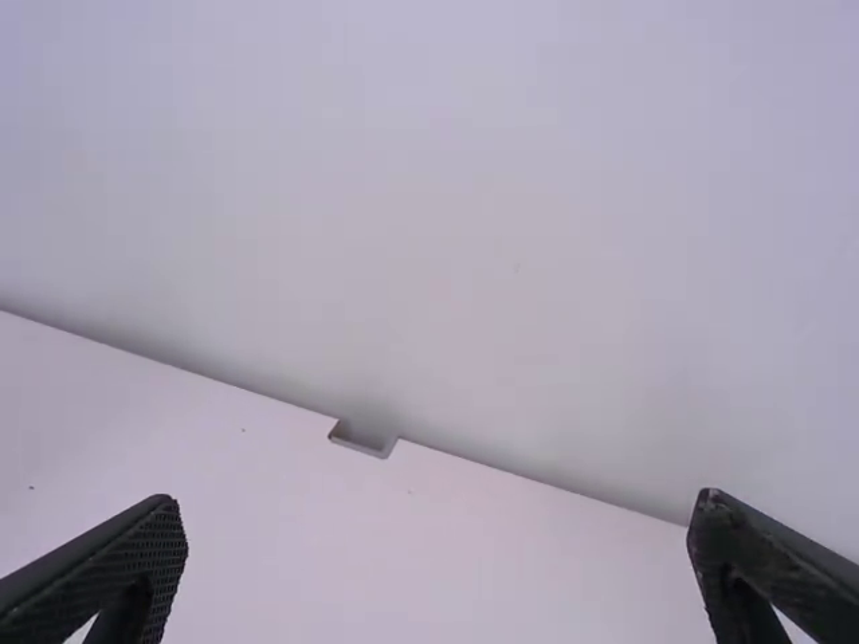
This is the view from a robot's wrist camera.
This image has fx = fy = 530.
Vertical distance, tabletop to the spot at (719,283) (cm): 22.4
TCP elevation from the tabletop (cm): 29.9
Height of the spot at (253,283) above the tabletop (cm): 12.2
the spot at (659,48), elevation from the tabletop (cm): 36.3
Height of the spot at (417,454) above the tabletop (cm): 0.0
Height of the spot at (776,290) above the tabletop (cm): 22.8
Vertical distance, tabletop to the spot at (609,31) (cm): 36.9
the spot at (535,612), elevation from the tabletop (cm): 0.0
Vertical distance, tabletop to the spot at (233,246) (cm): 15.7
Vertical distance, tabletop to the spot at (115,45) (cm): 32.2
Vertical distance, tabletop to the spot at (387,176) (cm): 25.4
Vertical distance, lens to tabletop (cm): 38.0
